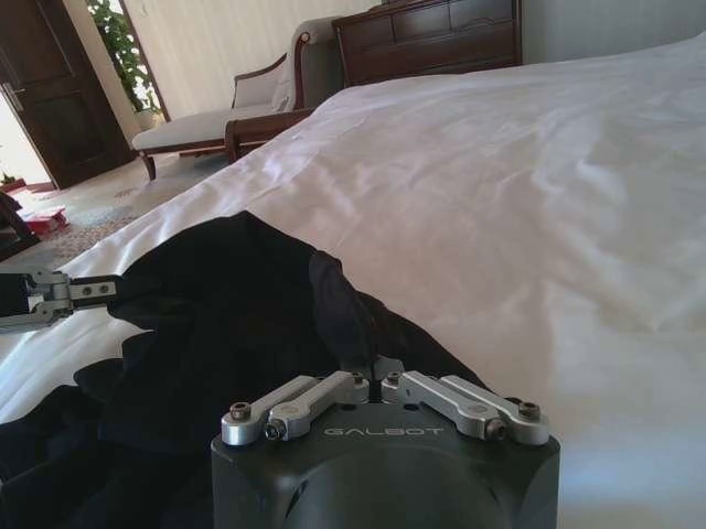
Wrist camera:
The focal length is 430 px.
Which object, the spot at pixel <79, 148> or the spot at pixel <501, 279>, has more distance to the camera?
spot at pixel <79, 148>

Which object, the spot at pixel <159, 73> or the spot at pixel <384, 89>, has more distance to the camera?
spot at pixel <159, 73>

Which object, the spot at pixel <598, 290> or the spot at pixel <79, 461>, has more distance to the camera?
spot at pixel <598, 290>

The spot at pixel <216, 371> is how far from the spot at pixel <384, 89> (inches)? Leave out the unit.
48

